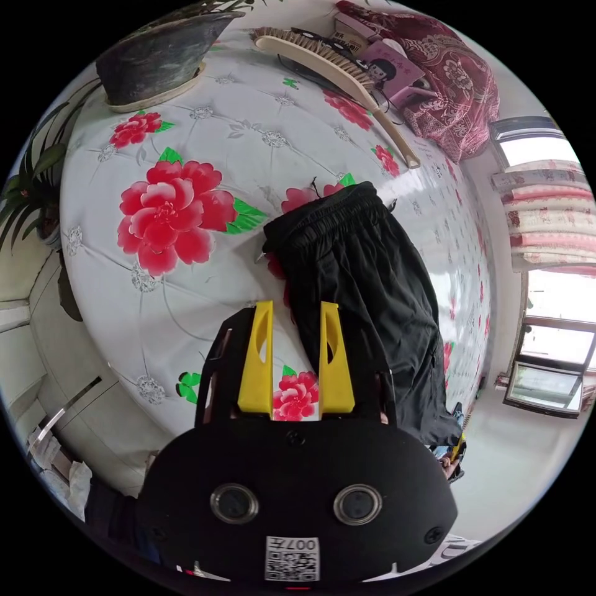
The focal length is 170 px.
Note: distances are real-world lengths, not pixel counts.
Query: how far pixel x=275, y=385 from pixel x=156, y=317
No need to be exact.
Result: 6 inches
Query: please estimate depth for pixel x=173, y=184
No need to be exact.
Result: 5 inches
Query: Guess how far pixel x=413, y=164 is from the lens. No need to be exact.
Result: 11 inches
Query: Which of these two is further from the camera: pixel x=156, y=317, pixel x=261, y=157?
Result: pixel x=261, y=157
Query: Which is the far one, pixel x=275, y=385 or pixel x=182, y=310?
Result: pixel x=275, y=385
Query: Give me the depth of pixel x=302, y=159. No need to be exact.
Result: 8 inches
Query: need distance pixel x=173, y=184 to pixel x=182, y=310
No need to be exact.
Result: 5 inches
